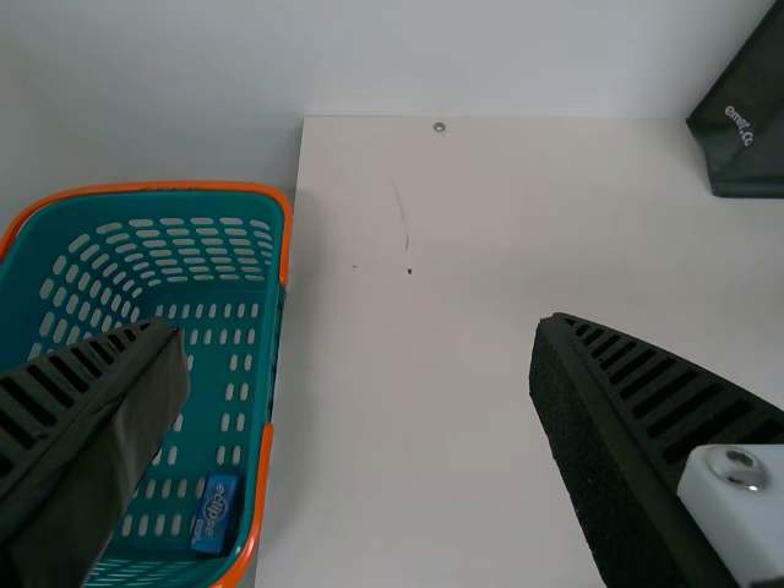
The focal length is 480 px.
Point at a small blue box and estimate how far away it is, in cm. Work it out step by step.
Location: (216, 505)
Edges: (197, 509), (232, 517)
Apparent size = sqrt((232 - 197)^2 + (517 - 509)^2) = 36 px
True size: about 4.0 cm
Depth = focal length * true size / apparent size = 480 * 4.0 / 36 = 53.3 cm
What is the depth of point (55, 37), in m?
0.509
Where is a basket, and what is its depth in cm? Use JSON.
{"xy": [99, 257], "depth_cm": 54.4}
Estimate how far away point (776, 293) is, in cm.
48.8
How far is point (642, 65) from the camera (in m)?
0.542
